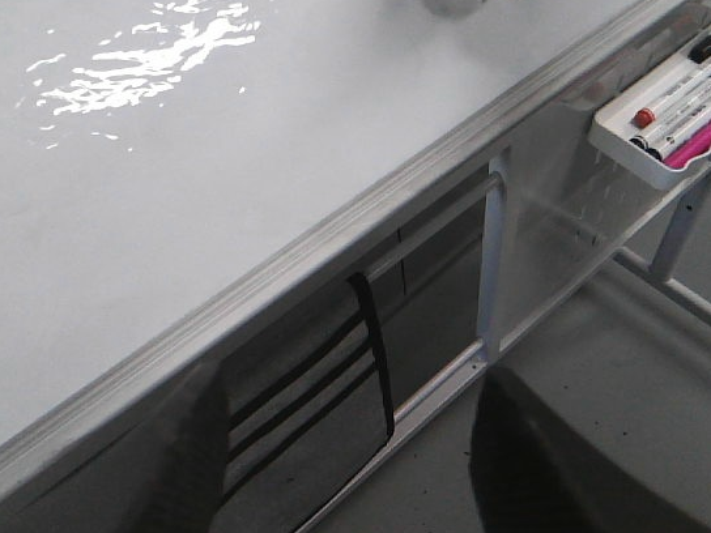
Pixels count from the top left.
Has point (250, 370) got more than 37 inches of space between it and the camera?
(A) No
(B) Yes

A

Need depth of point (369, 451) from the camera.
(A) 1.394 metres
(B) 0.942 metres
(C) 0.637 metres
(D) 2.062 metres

C

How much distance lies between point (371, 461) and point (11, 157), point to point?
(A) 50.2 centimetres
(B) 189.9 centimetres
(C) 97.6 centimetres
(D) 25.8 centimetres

A

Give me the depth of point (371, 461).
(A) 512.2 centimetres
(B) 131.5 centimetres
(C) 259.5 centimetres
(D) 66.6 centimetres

D

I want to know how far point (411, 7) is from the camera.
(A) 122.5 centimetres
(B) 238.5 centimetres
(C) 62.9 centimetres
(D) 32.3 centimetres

D

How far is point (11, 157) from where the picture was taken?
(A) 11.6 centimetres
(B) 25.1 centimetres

B

